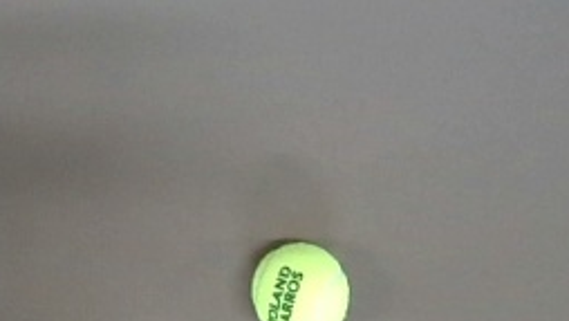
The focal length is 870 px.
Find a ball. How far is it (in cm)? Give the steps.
Position in the image: (301, 295)
Edge pixels: (252, 292), (350, 292)
Size in the image = 350 - 252 = 98 px
Physical size ~ 6.8 cm
Distance = focal length * physical size / size in the image = 870 * 6.8 / 98 = 60.4 cm
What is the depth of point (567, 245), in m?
0.65
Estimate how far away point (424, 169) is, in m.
0.64
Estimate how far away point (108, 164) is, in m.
0.63
